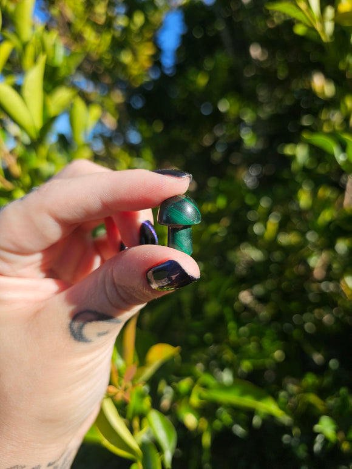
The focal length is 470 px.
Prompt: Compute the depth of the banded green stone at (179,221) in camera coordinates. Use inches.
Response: About 6.6 in.

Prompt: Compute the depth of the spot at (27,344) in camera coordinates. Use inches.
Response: About 7.1 in.

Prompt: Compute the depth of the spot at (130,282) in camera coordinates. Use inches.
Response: About 6.6 in.

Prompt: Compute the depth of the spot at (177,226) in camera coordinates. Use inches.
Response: About 6.7 in.

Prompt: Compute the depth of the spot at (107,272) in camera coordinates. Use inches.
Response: About 6.9 in.

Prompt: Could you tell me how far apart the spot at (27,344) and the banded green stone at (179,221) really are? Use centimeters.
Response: Just about 7.5 cm.

